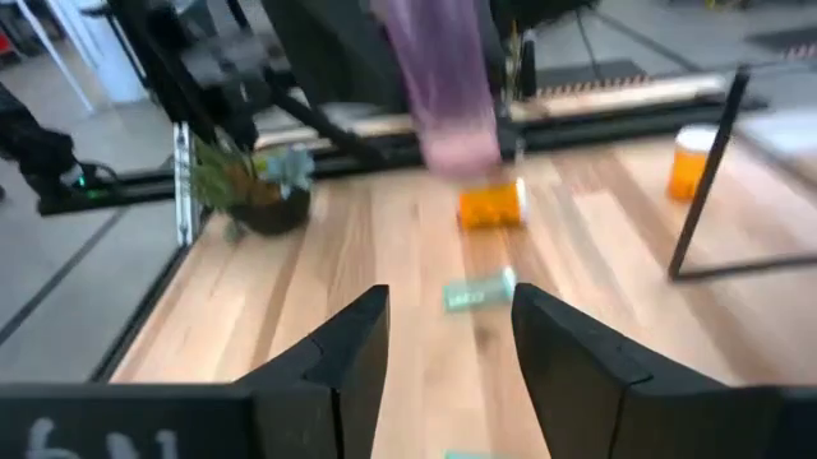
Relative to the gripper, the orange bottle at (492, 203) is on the right.
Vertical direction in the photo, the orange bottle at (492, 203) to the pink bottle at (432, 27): up.
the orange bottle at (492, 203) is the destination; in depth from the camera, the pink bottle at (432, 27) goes farther
